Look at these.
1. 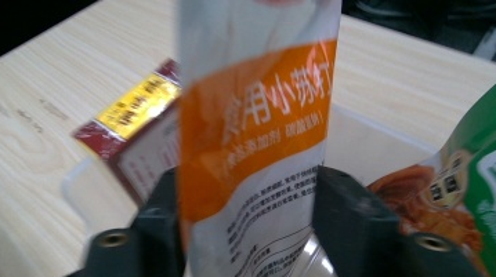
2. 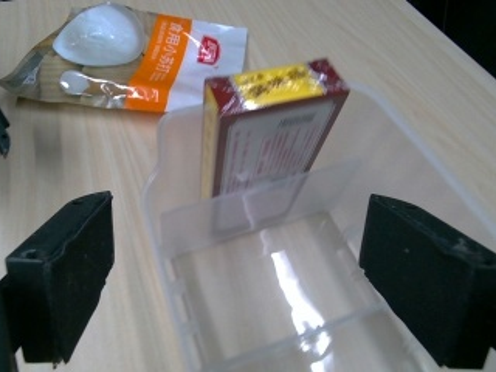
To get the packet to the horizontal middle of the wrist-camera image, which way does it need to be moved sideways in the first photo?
Left.
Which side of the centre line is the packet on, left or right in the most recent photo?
Left.
